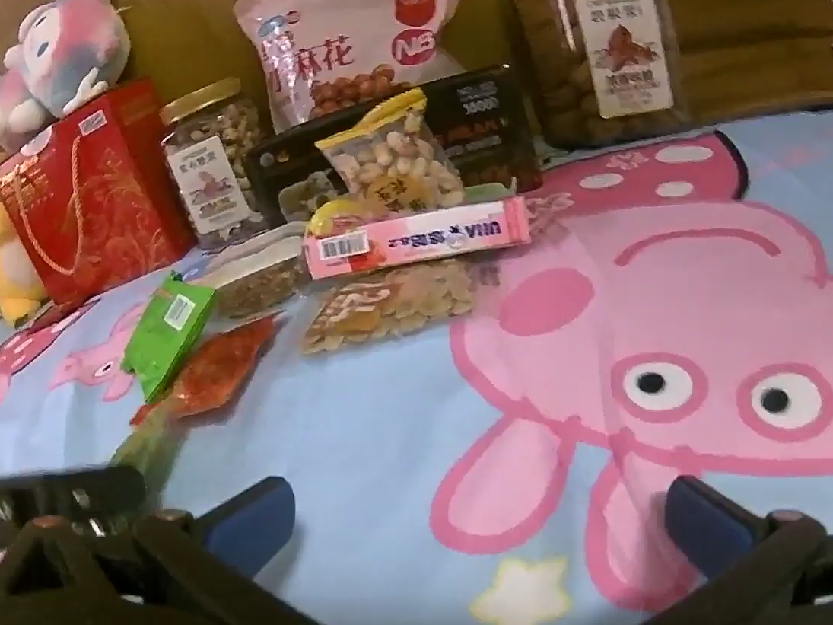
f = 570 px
Pretend the robot grabs the brown case at pixel (753,23) and brings it to the pink UHA candy box at pixel (437,234). Does the gripper carry it left or right in the frame?
A: right
B: left
B: left
In image coordinates, must the pink UHA candy box at pixel (437,234) move up or down to reach the brown case at pixel (753,23)?
A: down
B: up
B: up
Horizontally in the photo, is the path from the green packet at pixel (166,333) to the pink UHA candy box at pixel (437,234) to the right or to the left?
A: right
B: left
A: right
Looking at the gripper camera image, is the pink UHA candy box at pixel (437,234) narrower than 0.01 metres?
A: Yes
B: No
B: No
To get the brown case at pixel (753,23) over to the green packet, would it have to move closer to the camera or farther from the camera?
A: farther
B: closer
B: closer
The pink UHA candy box at pixel (437,234) doesn't move, so does the brown case at pixel (753,23) have to travel farther from the camera or closer to the camera to get to it?
A: farther
B: closer
B: closer
Direction in the image for moving the pink UHA candy box at pixel (437,234) to the green packet? Pick up or down.
A: up
B: down
B: down
